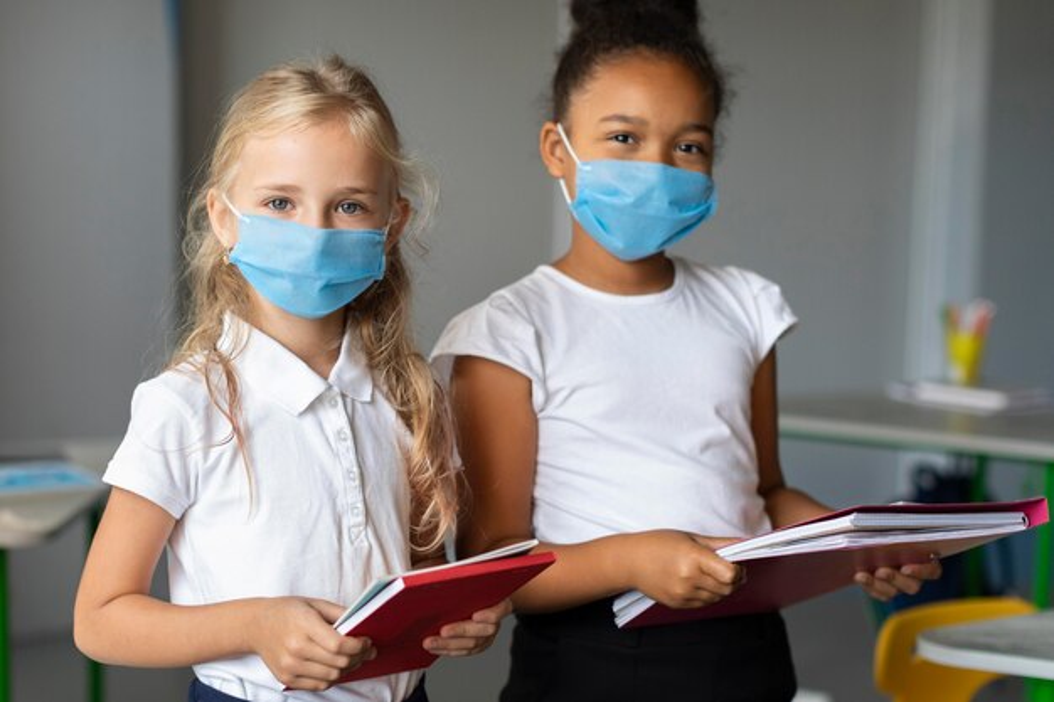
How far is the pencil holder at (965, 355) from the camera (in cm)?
377.1
